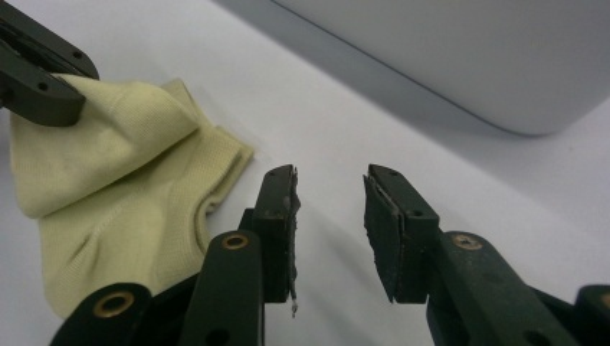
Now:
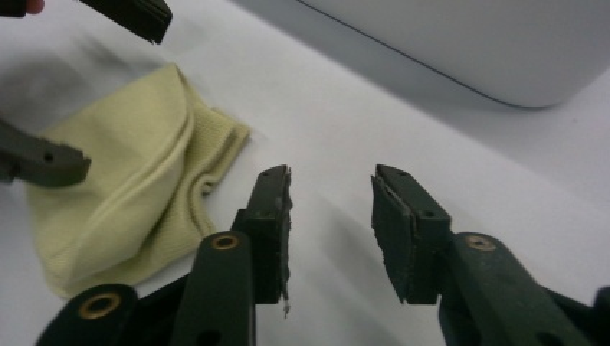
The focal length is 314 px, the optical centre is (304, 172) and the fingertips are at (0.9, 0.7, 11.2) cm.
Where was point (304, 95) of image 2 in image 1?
[307, 114]
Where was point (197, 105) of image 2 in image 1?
[203, 124]
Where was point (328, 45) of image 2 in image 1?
[332, 64]
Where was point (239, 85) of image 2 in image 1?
[244, 103]
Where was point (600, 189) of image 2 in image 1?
[594, 218]
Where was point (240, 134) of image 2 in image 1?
[245, 155]
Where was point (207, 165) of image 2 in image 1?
[213, 186]
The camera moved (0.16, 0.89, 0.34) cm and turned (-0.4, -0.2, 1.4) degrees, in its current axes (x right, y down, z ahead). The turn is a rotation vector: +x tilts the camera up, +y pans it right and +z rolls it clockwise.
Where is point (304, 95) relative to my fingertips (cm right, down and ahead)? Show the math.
In image 1: (307, 114)
Lens distortion: small
Without the rotation = (307, 114) rotated by (0.4, 0.2, -1.4) degrees = (307, 112)
Parallax in y = 112 - 95 = 17 px
Pixels from centre = 112 - 172 = -60 px
Depth = (focal length · move down - pixels from centre · move ahead) / parallax = (314 · 0.89 - (-60) · 0.34) / 17 = (279.46 - (-20.4)) / 17 = 299.86 / 17 = 17.6 cm
Right of the camera = (x - centre x) · depth / focal length = (304 - 304) · 17.6 / 314 = 0.0 cm
Down from the camera = (y - centre y) · depth / focal length = (95 - 172) · 17.6 / 314 = -4.3 cm
Offset = (right, down, depth) - fingertips = (0.0, -4.3, 17.6) - (0.9, 0.7, 11.2) = (-0.9, -5.0, 6.4) cm
Between the fingers? no
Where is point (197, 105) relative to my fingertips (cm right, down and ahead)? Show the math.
In image 1: (203, 124)
Lens distortion: small
Without the rotation = (203, 124) rotated by (0.4, 0.2, -1.4) degrees = (203, 124)
Parallax in y = 124 - 105 = 19 px
Pixels from centre = 124 - 172 = -48 px
Depth = (focal length · move down - pixels from centre · move ahead) / parallax = (314 · 0.89 - (-48) · 0.34) / 19 = (279.46 - (-16.32)) / 19 = 295.78 / 19 = 15.6 cm
Right of the camera = (x - centre x) · depth / focal length = (197 - 304) · 15.6 / 314 = -5.3 cm
Down from the camera = (y - centre y) · depth / focal length = (105 - 172) · 15.6 / 314 = -3.3 cm
Offset = (right, down, depth) - fingertips = (-5.3, -3.3, 15.6) - (0.9, 0.7, 11.2) = (-6.2, -4.0, 4.4) cm
Between the fingers? no
